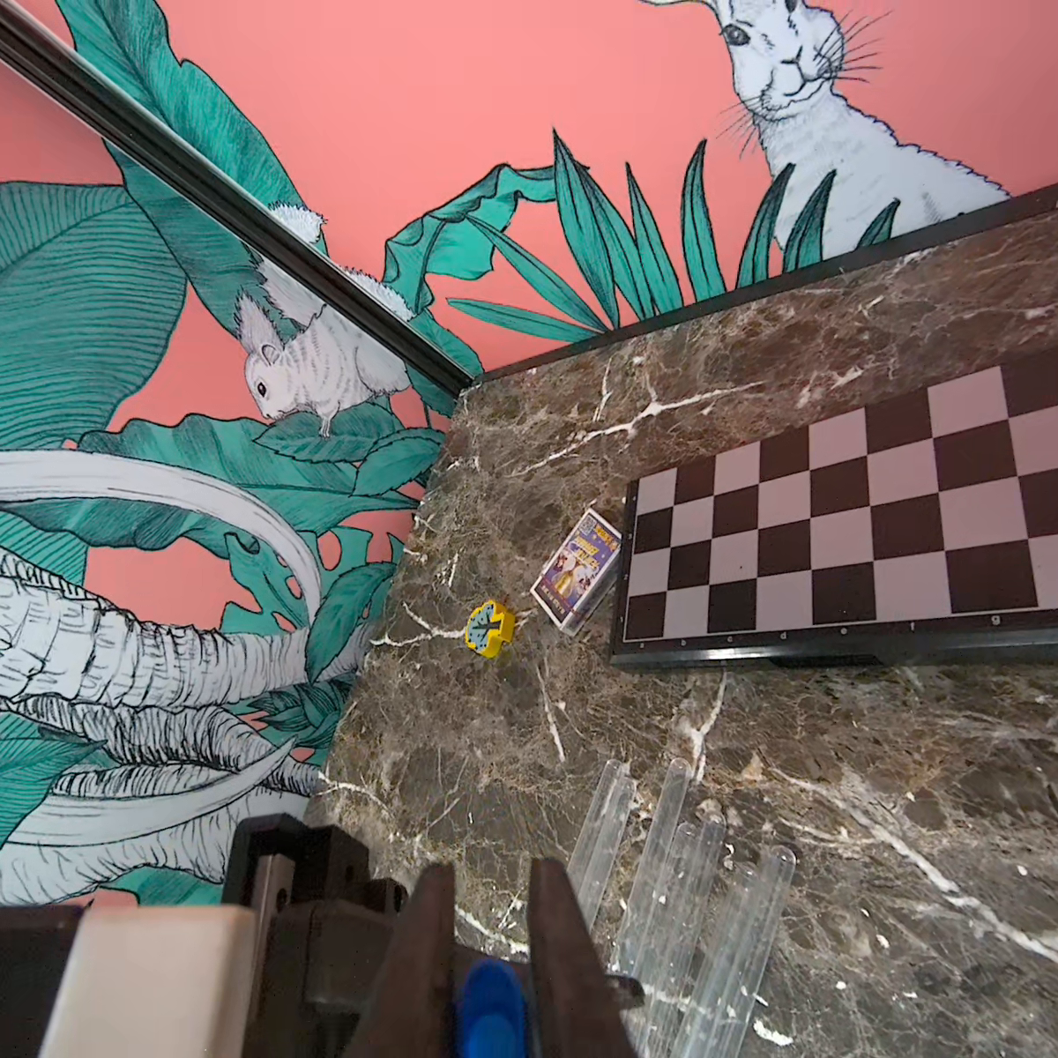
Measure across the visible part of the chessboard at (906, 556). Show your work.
Real size ~ 14.5 cm
Edge pixels: (901, 396), (910, 662)
Size in the image = sqrt((910 - 901)**2 + (662 - 396)**2) = 266 px
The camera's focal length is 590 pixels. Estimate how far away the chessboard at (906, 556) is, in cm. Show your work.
Depth = focal length * real size / size in the image = 590 * 14.5 / 266 = 32.2 cm
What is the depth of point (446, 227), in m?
0.61
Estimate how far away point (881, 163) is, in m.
0.41
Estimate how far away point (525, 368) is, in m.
0.76
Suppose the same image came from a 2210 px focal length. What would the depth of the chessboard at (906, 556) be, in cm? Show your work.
Depth = focal length * real size / size in the image = 2210 * 14.5 / 266 = 120.5 cm
